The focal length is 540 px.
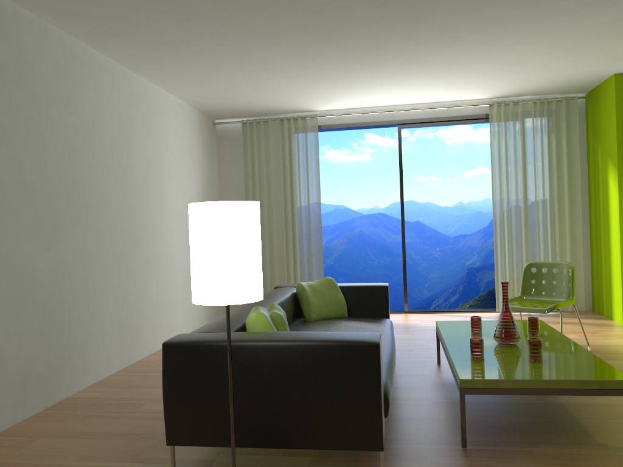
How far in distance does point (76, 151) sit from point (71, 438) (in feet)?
6.80

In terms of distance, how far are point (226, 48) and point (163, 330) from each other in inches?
110

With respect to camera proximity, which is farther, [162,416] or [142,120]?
[142,120]

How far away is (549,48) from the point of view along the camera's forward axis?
187 inches

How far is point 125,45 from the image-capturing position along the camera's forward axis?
14.0ft

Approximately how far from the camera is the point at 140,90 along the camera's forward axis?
5.11 m

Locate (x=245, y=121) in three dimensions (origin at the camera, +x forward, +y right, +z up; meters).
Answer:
(7.06, -0.86, 1.47)

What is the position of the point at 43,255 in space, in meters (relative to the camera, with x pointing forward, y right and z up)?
(3.62, -1.80, -0.15)

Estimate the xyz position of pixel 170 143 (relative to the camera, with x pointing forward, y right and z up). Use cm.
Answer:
(573, -150, 95)

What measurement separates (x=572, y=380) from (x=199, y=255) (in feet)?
6.19

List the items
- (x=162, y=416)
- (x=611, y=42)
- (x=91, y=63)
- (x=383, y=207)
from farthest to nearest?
(x=383, y=207) → (x=611, y=42) → (x=91, y=63) → (x=162, y=416)

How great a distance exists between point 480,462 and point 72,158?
336cm

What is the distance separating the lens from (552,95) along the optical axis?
6.51 m

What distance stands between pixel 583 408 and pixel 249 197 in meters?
4.81

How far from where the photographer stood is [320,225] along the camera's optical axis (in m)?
6.92

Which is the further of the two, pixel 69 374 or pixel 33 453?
pixel 69 374

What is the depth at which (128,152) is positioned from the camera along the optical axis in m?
4.82

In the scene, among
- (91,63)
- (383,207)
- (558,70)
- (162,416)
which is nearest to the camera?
(162,416)

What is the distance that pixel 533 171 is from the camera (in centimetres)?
651

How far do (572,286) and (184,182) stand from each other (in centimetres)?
407

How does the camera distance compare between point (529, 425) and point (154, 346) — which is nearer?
point (529, 425)

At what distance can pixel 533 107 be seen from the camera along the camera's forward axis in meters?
6.49

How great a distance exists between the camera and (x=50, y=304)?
367cm
